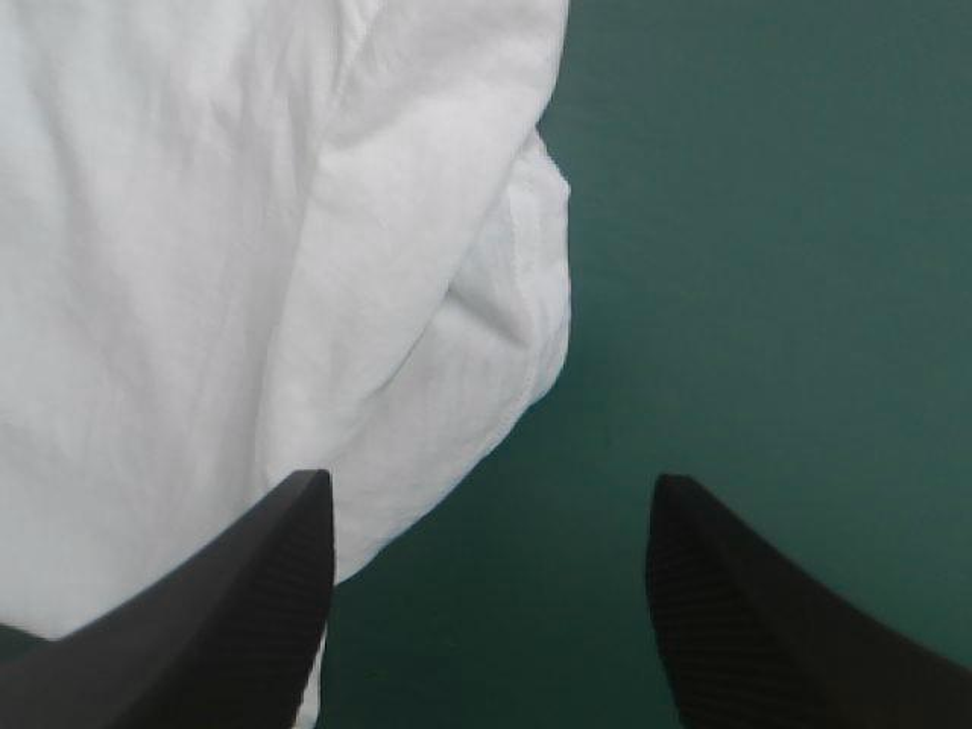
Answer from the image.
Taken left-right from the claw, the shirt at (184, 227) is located 8.6 cm left.
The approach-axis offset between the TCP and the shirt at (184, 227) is 10.5 cm.
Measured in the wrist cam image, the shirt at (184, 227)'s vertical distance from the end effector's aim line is 2.5 cm up.
